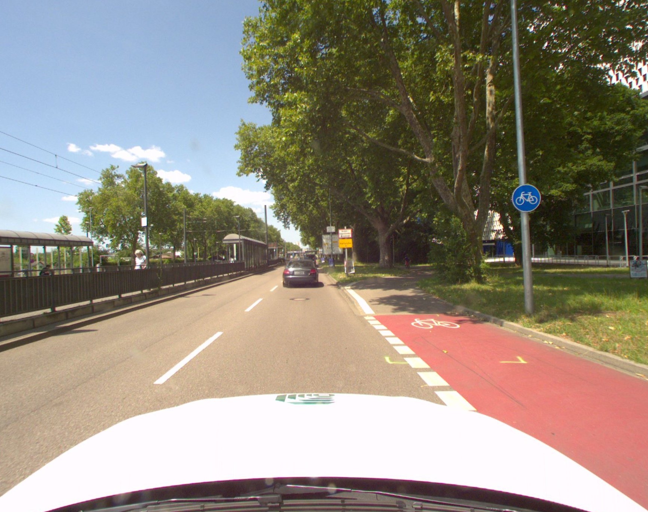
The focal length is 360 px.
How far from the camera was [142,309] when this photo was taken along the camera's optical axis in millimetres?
10487

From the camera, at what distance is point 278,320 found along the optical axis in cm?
882

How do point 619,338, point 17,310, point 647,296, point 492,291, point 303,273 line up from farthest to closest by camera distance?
point 303,273, point 492,291, point 647,296, point 17,310, point 619,338

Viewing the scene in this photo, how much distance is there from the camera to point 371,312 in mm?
10390

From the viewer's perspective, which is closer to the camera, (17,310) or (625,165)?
(17,310)

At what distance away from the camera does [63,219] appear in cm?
4886

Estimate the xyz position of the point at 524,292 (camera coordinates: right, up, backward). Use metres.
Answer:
(5.63, -1.03, -10.75)

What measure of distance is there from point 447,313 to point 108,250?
6605 centimetres

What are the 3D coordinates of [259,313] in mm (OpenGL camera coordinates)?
(-1840, -1567, -9957)

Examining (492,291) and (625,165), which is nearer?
(492,291)

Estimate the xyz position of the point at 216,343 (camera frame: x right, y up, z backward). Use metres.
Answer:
(-1.97, -1.55, -6.41)

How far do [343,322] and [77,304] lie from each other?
689 centimetres

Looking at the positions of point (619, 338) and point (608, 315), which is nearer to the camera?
point (619, 338)

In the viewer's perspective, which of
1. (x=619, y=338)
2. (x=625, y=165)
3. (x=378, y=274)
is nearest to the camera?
(x=619, y=338)

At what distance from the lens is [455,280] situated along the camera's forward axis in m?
14.9

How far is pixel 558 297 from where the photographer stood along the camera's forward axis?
385 inches

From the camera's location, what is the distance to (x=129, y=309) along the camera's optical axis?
32.5 ft

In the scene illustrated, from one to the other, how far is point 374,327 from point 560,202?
104 ft

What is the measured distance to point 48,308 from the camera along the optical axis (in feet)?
24.8

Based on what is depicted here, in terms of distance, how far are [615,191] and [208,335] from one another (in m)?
45.7

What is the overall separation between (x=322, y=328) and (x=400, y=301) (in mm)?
4738

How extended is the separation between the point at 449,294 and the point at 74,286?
10865 mm

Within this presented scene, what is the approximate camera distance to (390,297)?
1274 centimetres
